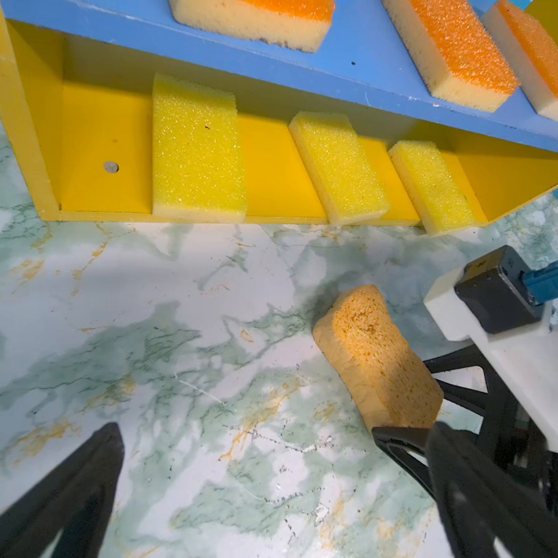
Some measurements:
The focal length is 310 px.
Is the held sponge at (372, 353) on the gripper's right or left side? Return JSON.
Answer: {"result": "right"}
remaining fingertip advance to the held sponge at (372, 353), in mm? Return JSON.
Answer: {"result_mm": 123}
